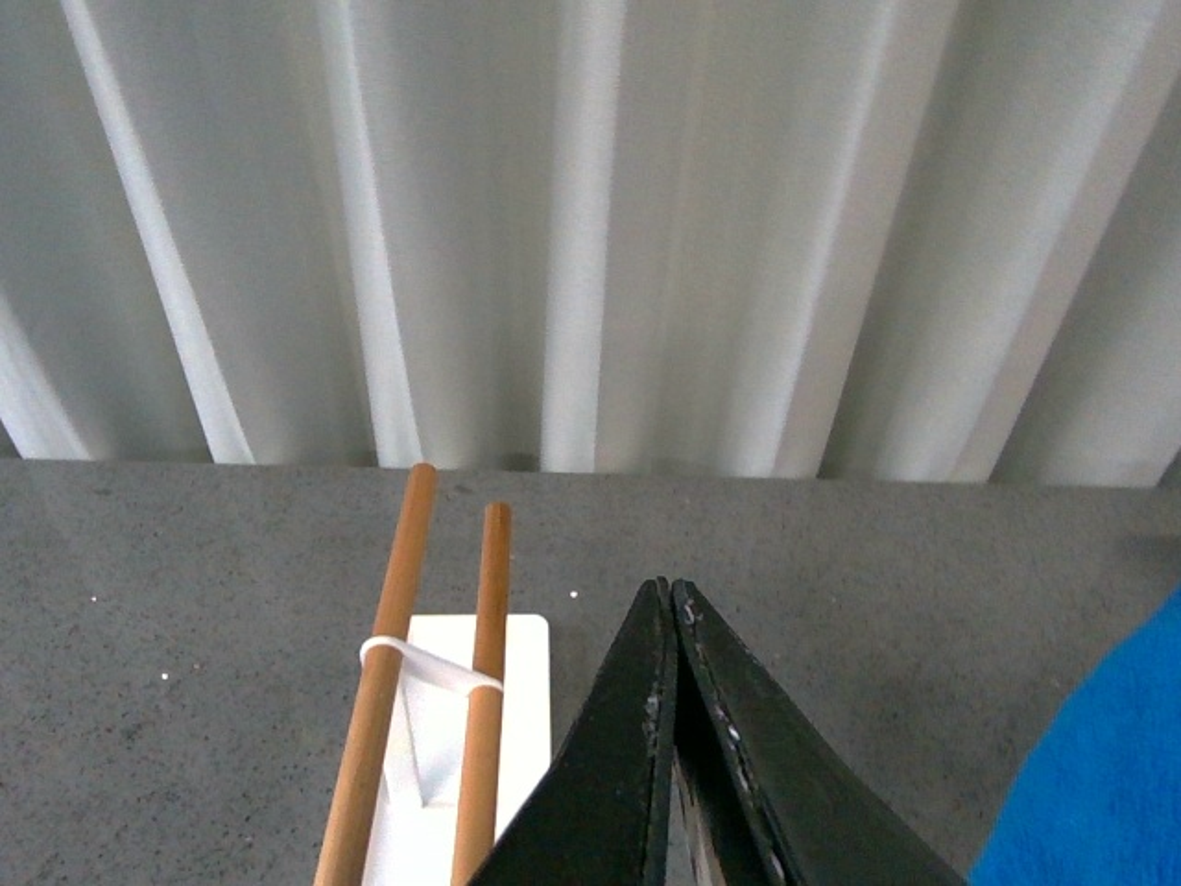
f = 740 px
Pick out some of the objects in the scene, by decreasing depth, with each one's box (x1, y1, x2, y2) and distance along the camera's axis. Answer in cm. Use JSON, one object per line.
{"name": "white curtain", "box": [0, 0, 1181, 485], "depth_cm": 52.4}
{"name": "white rectangular board", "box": [364, 615, 552, 886], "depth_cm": 37.3}
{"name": "brown wooden stick", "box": [450, 502, 511, 886], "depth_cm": 27.0}
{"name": "brown wooden stick", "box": [314, 463, 435, 886], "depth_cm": 24.0}

